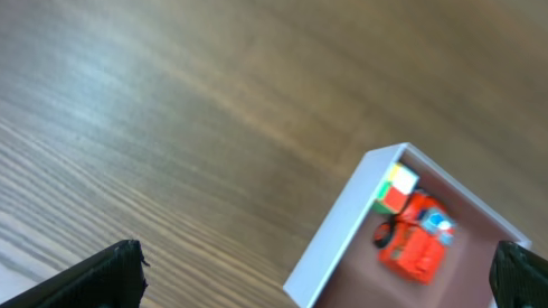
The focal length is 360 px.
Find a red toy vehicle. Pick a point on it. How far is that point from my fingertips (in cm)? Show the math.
Where the fingertips would meet: pixel (316, 258), depth ~ 9.5 cm
Red toy vehicle: pixel (414, 236), depth ~ 39.0 cm
Ahead = object depth - fingertip depth = 39.0 - 9.5 = 29.5 cm
Right of the fingertips ~ 10.3 cm
Down from the fingertips ~ 8.2 cm
Total distance = sqrt(ahead**2 + right**2 + down**2) = sqrt(29.5**2 + 10.3**2 + 8.2**2) = 32.3 cm
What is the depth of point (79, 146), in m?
0.362
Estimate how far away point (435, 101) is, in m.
0.506
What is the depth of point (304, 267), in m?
0.383
